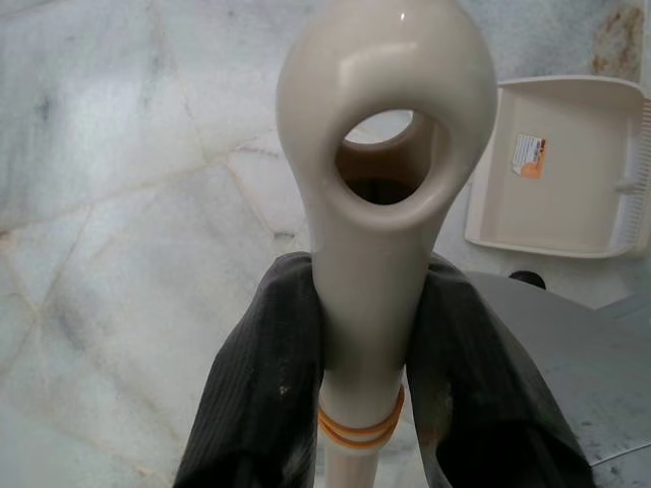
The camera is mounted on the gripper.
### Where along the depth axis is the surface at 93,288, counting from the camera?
Around 65.8 cm.

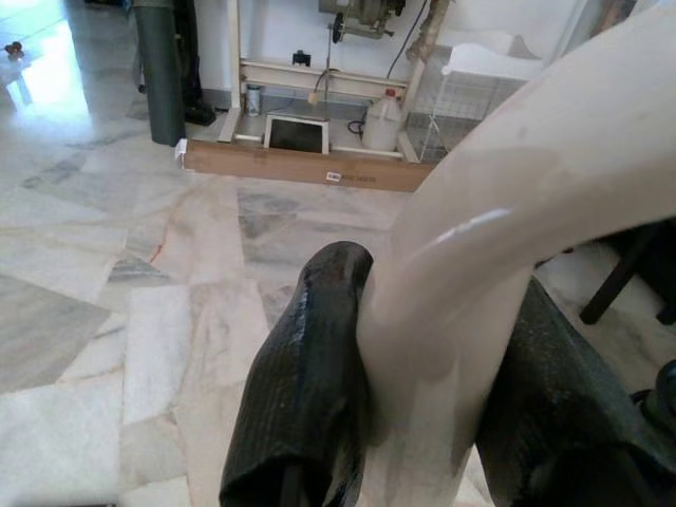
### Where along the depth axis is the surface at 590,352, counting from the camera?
Around 6.3 cm.

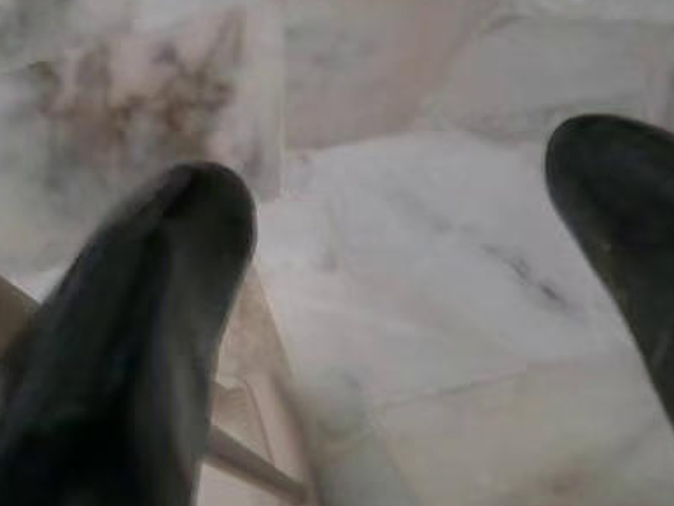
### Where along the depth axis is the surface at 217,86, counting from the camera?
Around 90.8 cm.

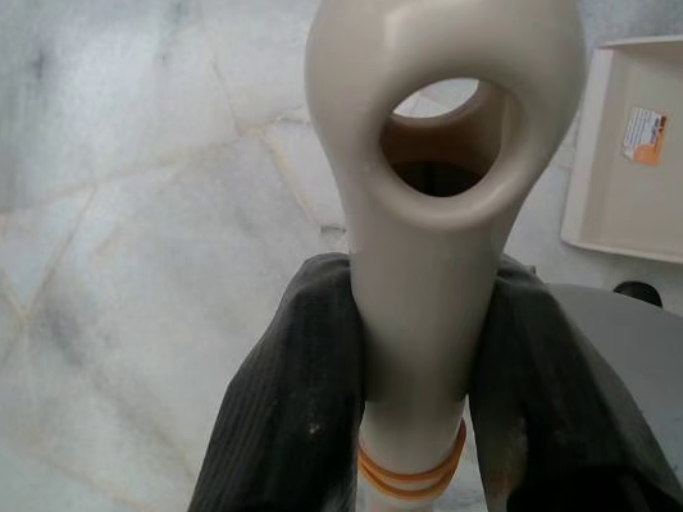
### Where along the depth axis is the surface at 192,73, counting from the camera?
Around 65.5 cm.

